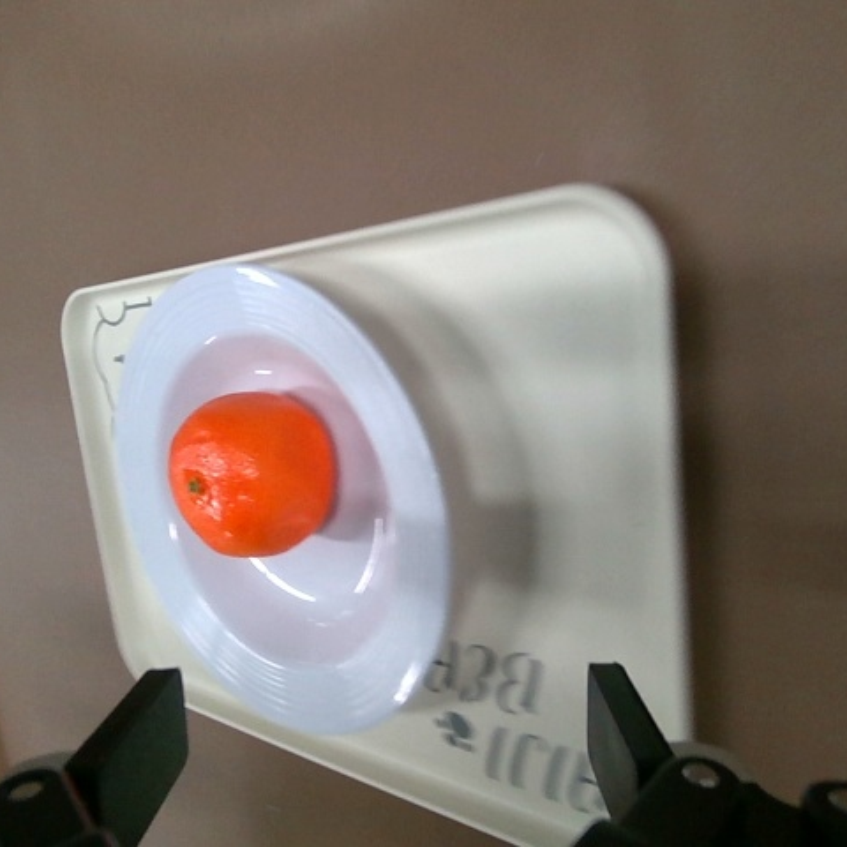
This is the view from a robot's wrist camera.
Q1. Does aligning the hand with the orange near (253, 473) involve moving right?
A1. Nope.

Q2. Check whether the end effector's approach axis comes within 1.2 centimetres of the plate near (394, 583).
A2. Nope.

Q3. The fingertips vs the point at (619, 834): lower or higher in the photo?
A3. Higher.

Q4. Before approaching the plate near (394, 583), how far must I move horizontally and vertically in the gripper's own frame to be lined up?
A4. 0.5 centimetres left; 2.8 centimetres down.

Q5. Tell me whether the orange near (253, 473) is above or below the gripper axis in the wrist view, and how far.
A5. 2.6 centimetres up.

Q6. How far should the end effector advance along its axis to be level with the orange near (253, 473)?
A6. 12.4 centimetres.

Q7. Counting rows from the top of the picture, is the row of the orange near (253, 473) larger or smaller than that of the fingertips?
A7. Smaller.

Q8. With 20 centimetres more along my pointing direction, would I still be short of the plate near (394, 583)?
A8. Nope.

